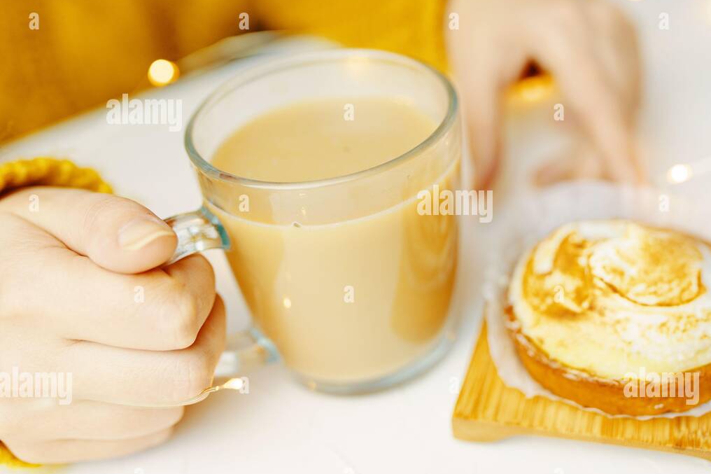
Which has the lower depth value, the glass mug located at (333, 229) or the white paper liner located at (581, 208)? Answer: glass mug
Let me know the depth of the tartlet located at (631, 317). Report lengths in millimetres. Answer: 298
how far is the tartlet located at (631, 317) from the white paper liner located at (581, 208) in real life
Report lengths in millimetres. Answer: 81
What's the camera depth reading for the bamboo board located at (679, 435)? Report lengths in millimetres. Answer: 292
